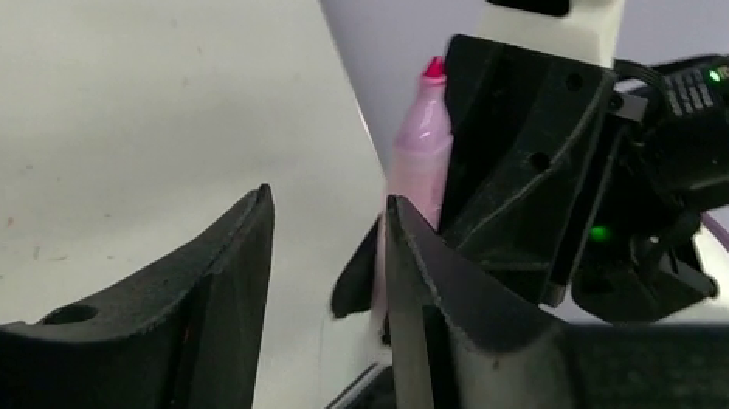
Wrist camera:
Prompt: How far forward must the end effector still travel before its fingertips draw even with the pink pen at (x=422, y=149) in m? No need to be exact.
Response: 0.03

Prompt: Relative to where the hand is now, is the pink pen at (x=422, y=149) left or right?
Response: right

